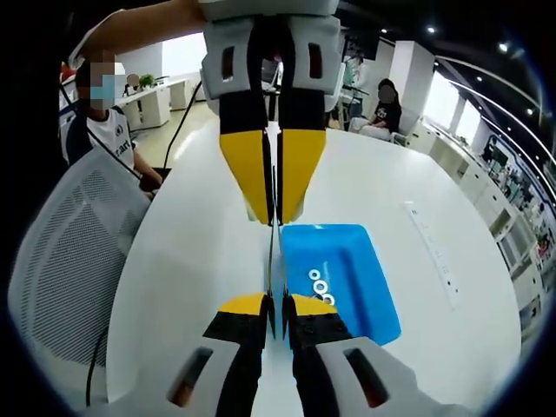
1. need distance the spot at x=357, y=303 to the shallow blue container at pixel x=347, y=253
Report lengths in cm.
About 8.1 centimetres.
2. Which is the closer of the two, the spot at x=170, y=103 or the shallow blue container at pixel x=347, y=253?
The shallow blue container at pixel x=347, y=253.
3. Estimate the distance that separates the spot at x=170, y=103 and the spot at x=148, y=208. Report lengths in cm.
About 404.8 centimetres.
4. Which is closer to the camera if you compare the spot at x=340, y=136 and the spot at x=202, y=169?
The spot at x=202, y=169.
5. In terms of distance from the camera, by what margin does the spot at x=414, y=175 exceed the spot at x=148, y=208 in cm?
About 22.7 centimetres.
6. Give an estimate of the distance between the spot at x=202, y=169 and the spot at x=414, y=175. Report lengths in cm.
About 67.9 centimetres.
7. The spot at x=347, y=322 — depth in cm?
About 19.4 centimetres.
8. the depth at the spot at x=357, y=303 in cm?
About 21.3 centimetres.
